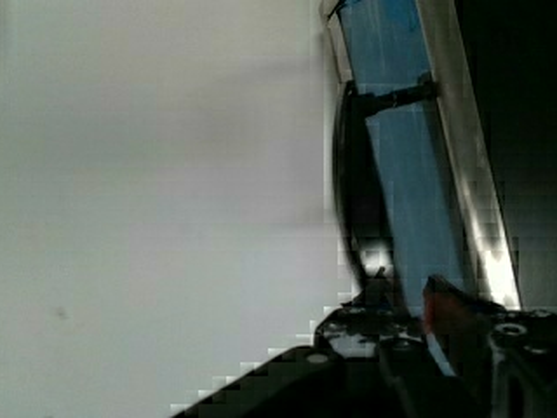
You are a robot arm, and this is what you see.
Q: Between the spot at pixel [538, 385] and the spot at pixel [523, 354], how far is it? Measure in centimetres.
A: around 0.9 centimeters
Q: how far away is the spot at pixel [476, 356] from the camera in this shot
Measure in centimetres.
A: around 13.3 centimeters
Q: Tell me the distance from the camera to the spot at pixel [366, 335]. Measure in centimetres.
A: around 12.0 centimeters
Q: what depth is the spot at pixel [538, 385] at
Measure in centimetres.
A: around 10.2 centimeters
